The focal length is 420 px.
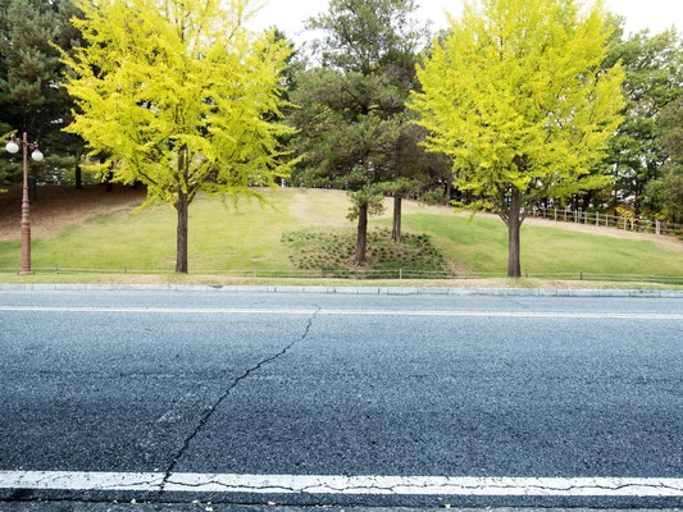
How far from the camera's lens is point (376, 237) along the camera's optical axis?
25.7 meters

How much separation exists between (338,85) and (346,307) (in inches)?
526

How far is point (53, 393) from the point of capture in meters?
3.03

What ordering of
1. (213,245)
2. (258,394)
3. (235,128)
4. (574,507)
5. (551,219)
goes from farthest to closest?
(551,219), (213,245), (235,128), (258,394), (574,507)

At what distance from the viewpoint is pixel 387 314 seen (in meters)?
6.45

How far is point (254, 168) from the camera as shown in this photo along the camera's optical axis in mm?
13975

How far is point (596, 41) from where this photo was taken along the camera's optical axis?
12.9m

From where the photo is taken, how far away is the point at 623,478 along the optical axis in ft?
7.05

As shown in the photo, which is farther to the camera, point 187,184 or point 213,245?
point 213,245

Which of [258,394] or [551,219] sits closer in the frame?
[258,394]

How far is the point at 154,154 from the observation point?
1342cm

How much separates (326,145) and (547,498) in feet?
57.9

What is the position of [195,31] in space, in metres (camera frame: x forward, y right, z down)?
(13.44, -4.69, -7.21)

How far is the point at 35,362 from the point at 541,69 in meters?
14.4

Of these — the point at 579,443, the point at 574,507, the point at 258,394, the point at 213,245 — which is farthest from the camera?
the point at 213,245

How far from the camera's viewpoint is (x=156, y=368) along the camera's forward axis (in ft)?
11.9

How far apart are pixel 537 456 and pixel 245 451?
1.59 meters

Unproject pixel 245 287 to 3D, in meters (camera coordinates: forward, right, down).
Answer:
(10.79, -2.47, 0.81)

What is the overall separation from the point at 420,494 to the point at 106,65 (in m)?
15.2

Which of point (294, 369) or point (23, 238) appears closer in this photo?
point (294, 369)

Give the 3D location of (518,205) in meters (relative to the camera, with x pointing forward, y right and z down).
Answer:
(14.98, 6.18, -1.77)

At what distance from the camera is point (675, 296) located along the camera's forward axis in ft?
36.2

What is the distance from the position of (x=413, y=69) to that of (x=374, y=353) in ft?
60.9
